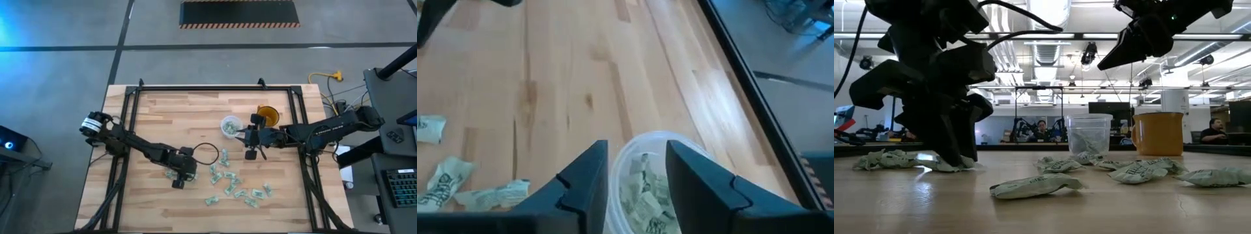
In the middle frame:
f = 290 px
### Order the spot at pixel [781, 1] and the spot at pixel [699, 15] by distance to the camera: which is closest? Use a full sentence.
Between the spot at pixel [781, 1] and the spot at pixel [699, 15], the one more in the foreground is the spot at pixel [699, 15].

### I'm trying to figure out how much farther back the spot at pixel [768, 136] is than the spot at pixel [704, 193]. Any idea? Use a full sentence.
The camera's distance to the spot at pixel [768, 136] is greater than its distance to the spot at pixel [704, 193] by 35.9 cm.

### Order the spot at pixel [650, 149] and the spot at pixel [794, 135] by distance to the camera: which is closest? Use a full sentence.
Of the spot at pixel [650, 149] and the spot at pixel [794, 135], the shallower in depth is the spot at pixel [650, 149].

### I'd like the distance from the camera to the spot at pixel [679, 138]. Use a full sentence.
Seen from the camera, the spot at pixel [679, 138] lies at a depth of 24.3 cm.

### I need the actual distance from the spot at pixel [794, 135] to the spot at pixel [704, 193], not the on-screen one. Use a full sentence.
The estimated distance from the spot at pixel [704, 193] to the spot at pixel [794, 135] is 229.8 cm.

